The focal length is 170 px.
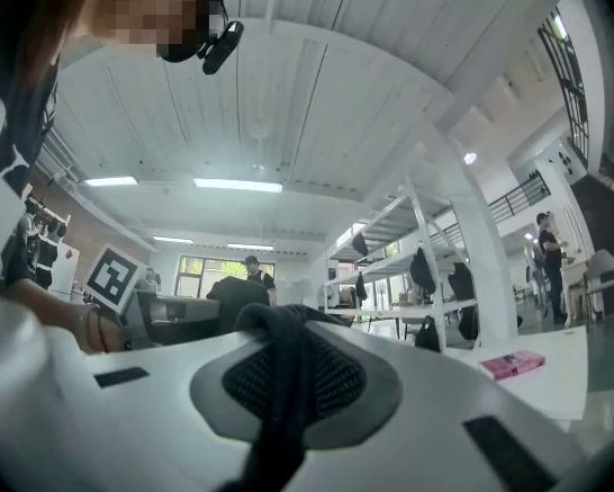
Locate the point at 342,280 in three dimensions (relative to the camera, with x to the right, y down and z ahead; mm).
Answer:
(450, 446, 2111)

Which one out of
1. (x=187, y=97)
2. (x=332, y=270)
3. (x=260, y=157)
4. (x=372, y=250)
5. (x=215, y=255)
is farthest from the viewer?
(x=332, y=270)

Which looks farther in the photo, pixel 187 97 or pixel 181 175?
pixel 181 175

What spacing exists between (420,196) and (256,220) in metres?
3.197

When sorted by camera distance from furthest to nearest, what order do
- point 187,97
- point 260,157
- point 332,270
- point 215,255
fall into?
point 332,270, point 215,255, point 260,157, point 187,97

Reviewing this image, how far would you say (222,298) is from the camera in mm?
210

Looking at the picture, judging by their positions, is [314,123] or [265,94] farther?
[314,123]

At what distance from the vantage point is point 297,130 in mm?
1658

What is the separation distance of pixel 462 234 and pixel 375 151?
1480 millimetres

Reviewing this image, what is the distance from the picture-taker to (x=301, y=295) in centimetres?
533.4

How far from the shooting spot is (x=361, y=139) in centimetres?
175.7

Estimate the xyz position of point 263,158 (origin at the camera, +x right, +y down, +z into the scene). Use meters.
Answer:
(-0.573, -1.156, 2.027)

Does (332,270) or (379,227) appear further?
(332,270)

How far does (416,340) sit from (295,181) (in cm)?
241.6

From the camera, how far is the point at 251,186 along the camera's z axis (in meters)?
2.021

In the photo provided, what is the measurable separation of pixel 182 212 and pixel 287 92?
10.626ft

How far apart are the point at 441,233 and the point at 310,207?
8.075ft

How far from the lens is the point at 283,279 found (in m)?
5.341

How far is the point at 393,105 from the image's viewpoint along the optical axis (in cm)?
130.8

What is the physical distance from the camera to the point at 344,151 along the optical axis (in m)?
1.949

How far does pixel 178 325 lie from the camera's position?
169 mm

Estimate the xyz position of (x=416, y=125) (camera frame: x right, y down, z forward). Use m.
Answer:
(1.224, -1.321, 1.423)

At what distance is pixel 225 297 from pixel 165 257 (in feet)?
20.051
